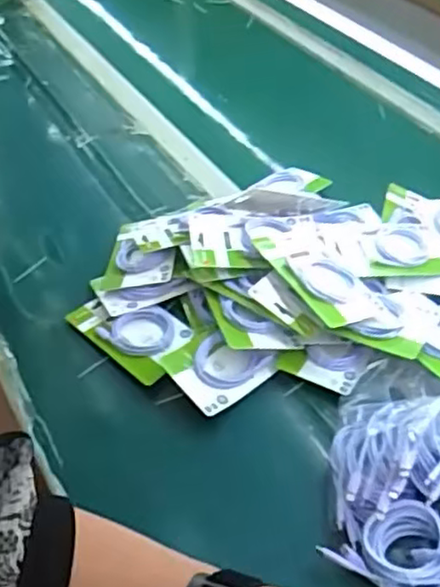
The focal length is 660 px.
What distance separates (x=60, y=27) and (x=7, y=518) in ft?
5.18

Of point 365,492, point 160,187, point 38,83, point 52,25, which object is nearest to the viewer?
point 365,492

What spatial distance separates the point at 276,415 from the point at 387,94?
867 mm

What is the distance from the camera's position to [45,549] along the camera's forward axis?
1.323 feet

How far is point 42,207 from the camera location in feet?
3.98

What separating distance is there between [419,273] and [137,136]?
2.096ft

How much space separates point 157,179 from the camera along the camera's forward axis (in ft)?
3.97

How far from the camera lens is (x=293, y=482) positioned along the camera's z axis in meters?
0.78

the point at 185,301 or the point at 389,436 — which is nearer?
the point at 389,436

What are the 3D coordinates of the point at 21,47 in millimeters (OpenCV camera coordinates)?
(-465, -579, 1567)

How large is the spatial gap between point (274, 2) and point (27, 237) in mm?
1015

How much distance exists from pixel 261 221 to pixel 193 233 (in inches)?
4.05

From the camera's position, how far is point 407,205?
104.9 centimetres

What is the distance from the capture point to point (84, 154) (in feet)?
4.21

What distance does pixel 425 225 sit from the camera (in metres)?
1.00

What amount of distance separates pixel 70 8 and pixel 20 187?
1.32 meters

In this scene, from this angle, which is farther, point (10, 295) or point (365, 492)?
point (10, 295)

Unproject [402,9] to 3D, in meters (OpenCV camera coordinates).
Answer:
(0.183, -0.285, 0.636)

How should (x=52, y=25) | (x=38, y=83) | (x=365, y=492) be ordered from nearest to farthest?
(x=365, y=492) → (x=38, y=83) → (x=52, y=25)

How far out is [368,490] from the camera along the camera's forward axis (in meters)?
0.70

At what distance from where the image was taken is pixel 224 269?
90.3 cm

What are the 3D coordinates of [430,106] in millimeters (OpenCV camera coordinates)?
(420, -374, 1274)

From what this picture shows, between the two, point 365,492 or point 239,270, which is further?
point 239,270
